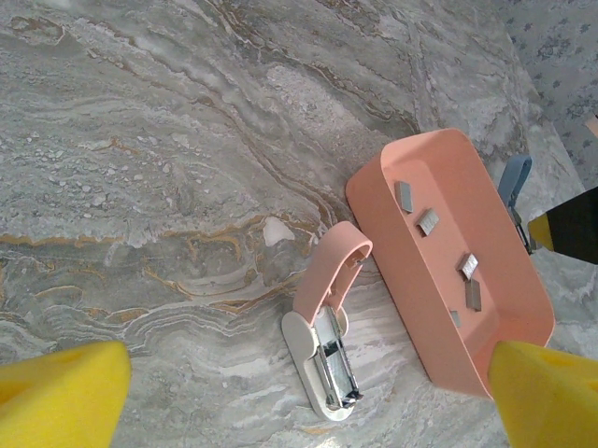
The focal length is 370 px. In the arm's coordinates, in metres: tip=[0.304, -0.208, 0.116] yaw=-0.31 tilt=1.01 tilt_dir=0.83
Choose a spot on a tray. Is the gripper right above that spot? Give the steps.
Tray: at (392, 271)
Where the gripper would land: (189, 375)
Gap right in the image ≈ 0.125 m
Gap up in the image ≈ 0.068 m
Image right, in the arm's axes = (cos(yaw), sin(yaw)) = (cos(-0.31), sin(-0.31)) = (0.952, -0.305)
Image up, in the arm's axes = (-sin(yaw), cos(yaw)) = (0.305, 0.952)
Move = gap right × image right + gap up × image up = 0.125 × (0.952, -0.305) + 0.068 × (0.305, 0.952) = (0.140, 0.027) m
Goal = tip + move = (0.304, -0.208) + (0.140, 0.027) = (0.444, -0.181) m
Distance to move = √(0.140² + 0.027²) = 0.143 m
Lined up (within 0.02 m)? 0.143 ≥ 0.02, so no
